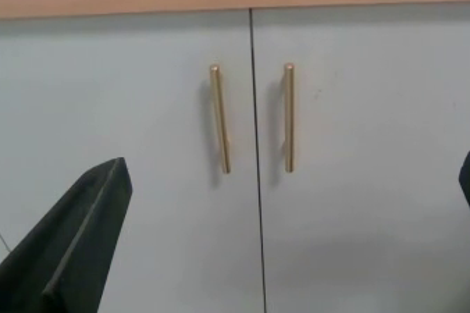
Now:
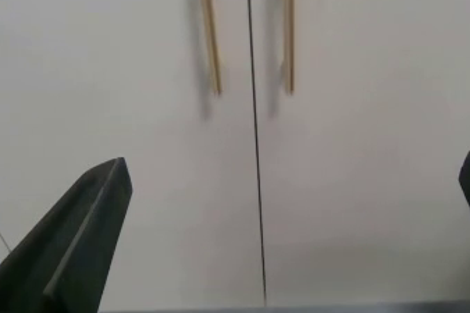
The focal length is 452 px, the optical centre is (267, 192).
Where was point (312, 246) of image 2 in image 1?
[309, 289]
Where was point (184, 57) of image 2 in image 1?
[196, 139]
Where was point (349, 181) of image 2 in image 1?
[343, 236]
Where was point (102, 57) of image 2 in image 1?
[124, 139]
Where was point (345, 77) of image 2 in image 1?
[339, 154]
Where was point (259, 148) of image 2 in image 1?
[262, 210]
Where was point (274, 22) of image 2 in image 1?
[276, 112]
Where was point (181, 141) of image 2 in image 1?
[192, 204]
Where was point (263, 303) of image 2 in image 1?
out of view
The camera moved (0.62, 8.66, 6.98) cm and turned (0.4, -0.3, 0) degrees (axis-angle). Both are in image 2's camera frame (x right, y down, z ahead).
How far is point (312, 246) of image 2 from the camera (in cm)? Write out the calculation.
In image 1: (309, 289)
Lens distortion: small
Corrected for the turn = (309, 289) rotated by (-0.4, 0.3, 0) degrees = (311, 292)
Shift in y = 292 - 246 = 46 px
Pixels from centre = 292 - 192 = 100 px
Depth = (focal length * move down - pixels from centre * move ahead) / shift = (452 * 8.66 - 100 * 6.98) / 46 = (3914.32 - 698) / 46 = 3216.32 / 46 = 69.9 cm
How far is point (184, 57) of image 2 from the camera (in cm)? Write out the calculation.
In image 1: (196, 139)
Lens distortion: small
Corrected for the turn = (196, 139) rotated by (-0.4, 0.3, 0) degrees = (198, 142)
Shift in y = 142 - 57 = 85 px
Pixels from centre = 142 - 192 = -50 px
Depth = (focal length * move down - pixels from centre * move ahead) / shift = (452 * 8.66 - (-50) * 6.98) / 85 = (3914.32 - (-349)) / 85 = 4263.32 / 85 = 50.2 cm
